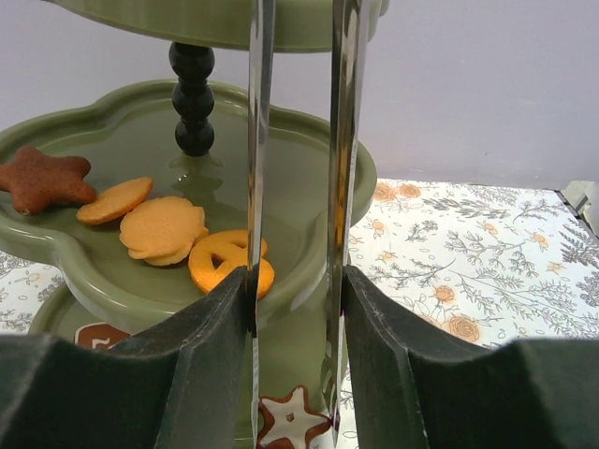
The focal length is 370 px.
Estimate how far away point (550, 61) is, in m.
0.404
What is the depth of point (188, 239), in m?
0.179
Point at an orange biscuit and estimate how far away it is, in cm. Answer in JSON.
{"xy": [122, 198], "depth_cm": 19.1}
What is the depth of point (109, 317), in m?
0.153
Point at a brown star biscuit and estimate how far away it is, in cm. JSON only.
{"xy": [38, 180], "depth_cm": 19.1}
